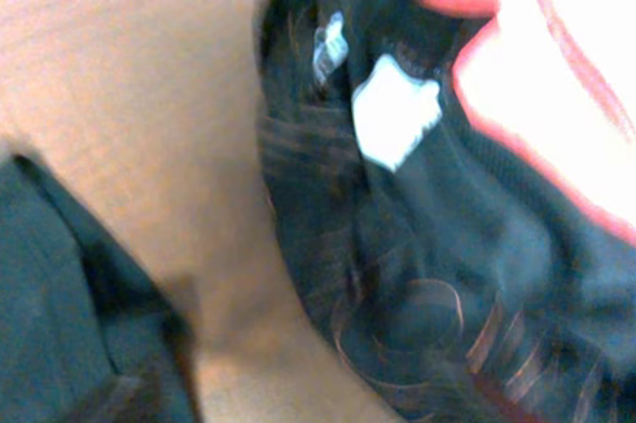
**Question:** Tell me whether the black garment at (466, 285) sits left of the fingers. Reply YES or NO.
**Answer:** NO.

**Question:** In the approach direction, what's the distance between the fingertips and the black garment at (466, 285) in meters? No need to be exact.
**Answer:** 0.06 meters.

